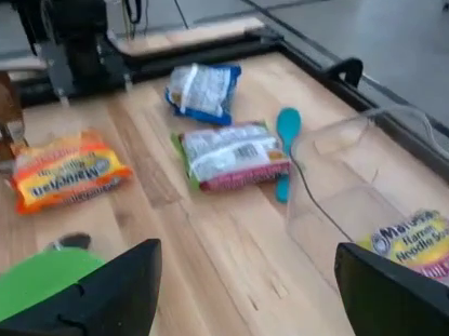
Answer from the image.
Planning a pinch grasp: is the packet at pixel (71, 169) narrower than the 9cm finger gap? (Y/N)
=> N
